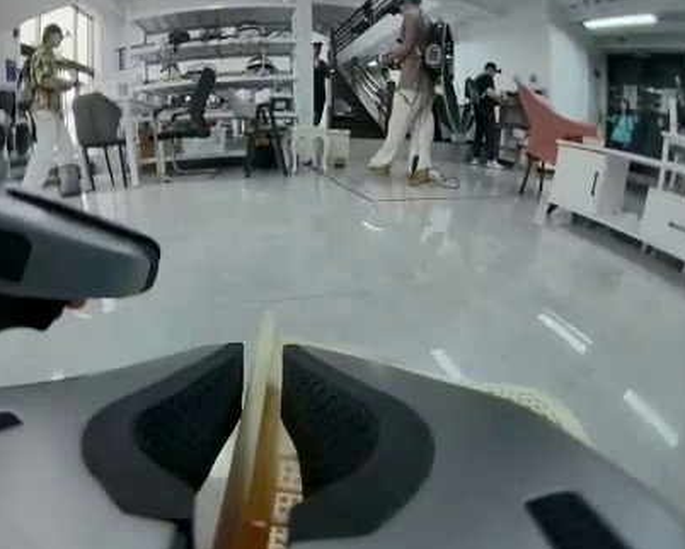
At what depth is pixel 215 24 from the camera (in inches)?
75.41

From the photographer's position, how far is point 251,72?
6.981ft

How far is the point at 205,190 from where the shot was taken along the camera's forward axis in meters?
1.55

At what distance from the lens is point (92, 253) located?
6.9 centimetres

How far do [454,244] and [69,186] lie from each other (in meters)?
2.75

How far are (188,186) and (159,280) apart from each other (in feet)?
4.65

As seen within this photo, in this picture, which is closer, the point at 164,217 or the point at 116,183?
the point at 164,217

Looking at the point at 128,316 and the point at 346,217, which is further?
the point at 346,217

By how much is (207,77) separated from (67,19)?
22.980 feet

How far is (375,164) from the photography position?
2.22 meters

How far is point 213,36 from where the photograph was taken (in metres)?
1.76

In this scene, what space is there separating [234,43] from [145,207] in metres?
2.18

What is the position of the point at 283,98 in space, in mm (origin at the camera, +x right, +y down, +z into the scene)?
(-560, -1949, 2392)

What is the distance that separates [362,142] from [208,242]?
133.89 inches

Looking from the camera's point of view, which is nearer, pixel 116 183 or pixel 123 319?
pixel 123 319

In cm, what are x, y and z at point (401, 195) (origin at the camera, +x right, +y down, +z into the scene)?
(38.0, -47.8, 159.6)

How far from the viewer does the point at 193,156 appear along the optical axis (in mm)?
2305

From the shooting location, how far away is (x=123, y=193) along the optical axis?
1.39 m

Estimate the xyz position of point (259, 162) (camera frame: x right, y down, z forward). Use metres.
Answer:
(-0.873, -1.228, 2.553)

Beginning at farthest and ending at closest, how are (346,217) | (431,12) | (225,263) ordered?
(431,12)
(346,217)
(225,263)

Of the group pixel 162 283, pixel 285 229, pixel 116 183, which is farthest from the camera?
pixel 116 183

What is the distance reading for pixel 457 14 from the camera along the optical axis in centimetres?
331.4

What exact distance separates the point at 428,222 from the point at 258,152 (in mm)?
2130
